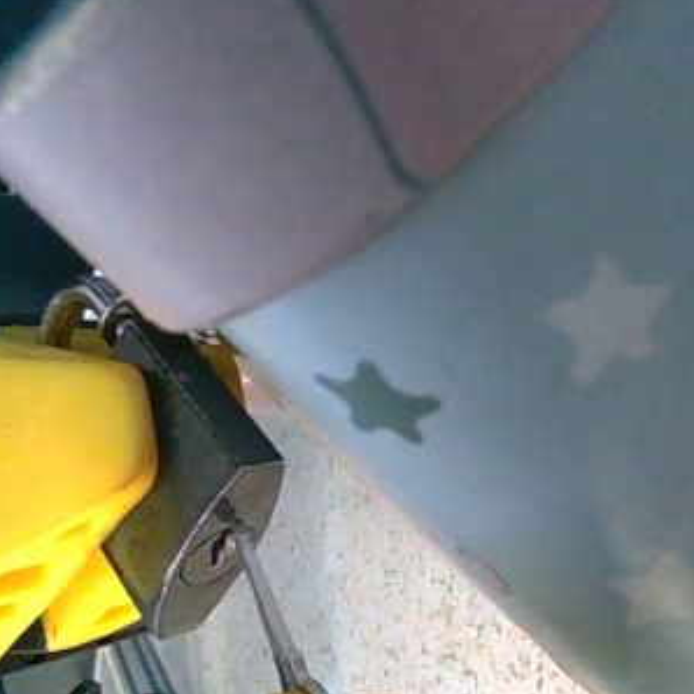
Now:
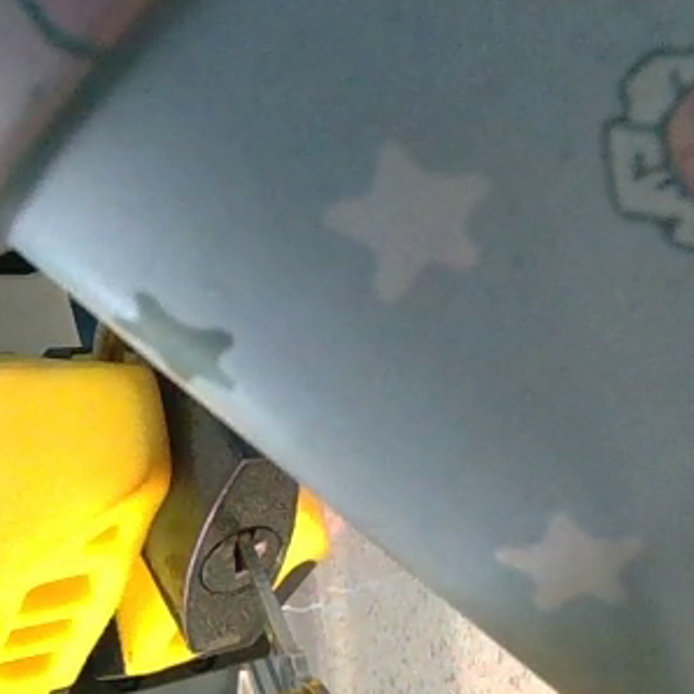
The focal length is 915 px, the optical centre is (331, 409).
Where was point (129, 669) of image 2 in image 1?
[50, 646]
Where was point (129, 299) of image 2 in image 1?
moved
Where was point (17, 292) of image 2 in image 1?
out of view
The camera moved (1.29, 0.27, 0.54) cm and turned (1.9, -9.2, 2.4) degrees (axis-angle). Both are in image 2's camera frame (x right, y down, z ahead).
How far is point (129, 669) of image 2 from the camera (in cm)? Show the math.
Same point in image 1: (50, 646)
Lens distortion: small
With the camera's turn undone = (50, 646) rotated by (-1.9, 9.2, -2.4) degrees = (213, 678)
Shift in x = 213 − 129 = 84 px
Pixels from centre = 213 − 331 = -118 px
Depth = (focal length × move right − pixels from centre × move ahead) / shift = (915 × 1.29 − (-118) × 0.54) / 84 = (1180.35 − (-63.72)) / 84 = 1244.07 / 84 = 14.8 cm
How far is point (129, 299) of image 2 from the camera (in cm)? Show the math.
Same point in image 1: it moved, so can't triangulate
Depth ≈ 4.8 cm
